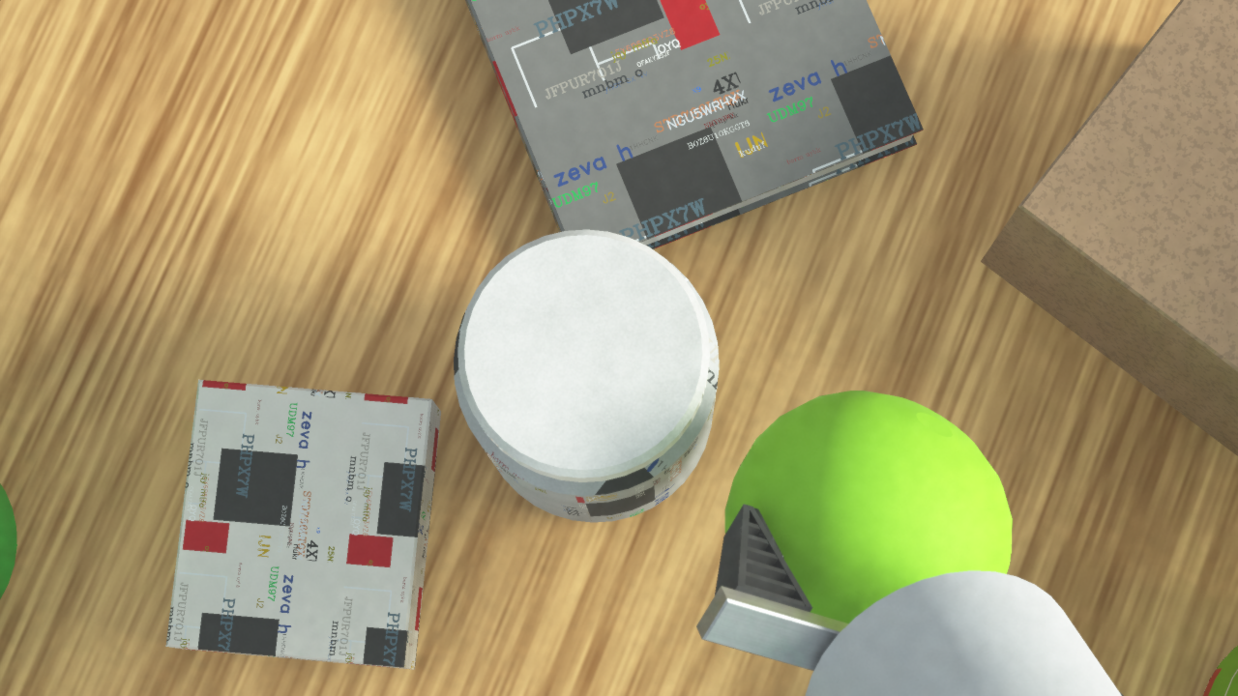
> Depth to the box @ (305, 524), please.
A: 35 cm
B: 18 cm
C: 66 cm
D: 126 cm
C
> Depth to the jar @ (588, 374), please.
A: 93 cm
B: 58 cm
B
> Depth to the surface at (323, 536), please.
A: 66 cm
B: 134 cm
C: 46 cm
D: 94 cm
A
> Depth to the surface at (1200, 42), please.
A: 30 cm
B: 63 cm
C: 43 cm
B
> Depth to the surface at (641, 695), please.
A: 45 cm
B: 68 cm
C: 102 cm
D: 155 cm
B
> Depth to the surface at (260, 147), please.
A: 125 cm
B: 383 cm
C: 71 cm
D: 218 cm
C
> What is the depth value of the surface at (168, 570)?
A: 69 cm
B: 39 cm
A
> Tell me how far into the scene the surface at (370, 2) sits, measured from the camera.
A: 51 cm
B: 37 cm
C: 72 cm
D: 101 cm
C
